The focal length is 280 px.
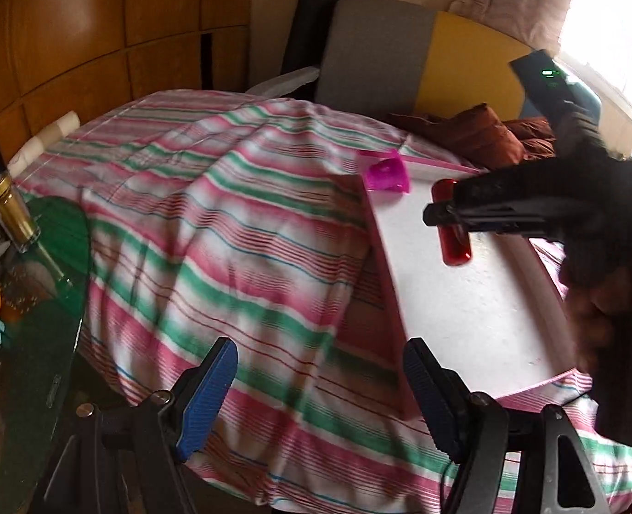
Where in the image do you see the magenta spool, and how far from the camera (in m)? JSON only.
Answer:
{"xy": [387, 174], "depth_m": 0.297}

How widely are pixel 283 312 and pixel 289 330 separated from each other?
1.5cm

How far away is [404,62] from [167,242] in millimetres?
974

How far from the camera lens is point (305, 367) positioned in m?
0.172

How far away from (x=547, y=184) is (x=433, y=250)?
18.0cm

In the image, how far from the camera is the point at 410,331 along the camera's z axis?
0.660 feet

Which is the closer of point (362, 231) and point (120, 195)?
point (362, 231)

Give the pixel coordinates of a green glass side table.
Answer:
[41, 334]

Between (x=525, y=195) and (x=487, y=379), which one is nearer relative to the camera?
(x=525, y=195)

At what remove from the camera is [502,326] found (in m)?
0.208

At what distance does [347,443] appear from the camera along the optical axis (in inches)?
5.72

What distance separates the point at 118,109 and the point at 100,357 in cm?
69.4

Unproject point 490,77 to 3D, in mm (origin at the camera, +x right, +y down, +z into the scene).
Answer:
(600, -625, 692)

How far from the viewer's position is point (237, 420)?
14.9cm

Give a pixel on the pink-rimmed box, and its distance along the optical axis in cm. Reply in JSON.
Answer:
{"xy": [463, 310], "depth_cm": 21.7}

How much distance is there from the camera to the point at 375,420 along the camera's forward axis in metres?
0.155

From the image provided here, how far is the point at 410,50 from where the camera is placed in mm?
752

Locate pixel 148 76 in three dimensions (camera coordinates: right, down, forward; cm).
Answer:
(-58.5, -63.2, 70.9)

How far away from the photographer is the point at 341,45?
0.826 m

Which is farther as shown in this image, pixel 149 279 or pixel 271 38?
pixel 271 38

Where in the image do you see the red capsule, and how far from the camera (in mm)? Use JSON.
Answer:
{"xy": [452, 244], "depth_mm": 195}
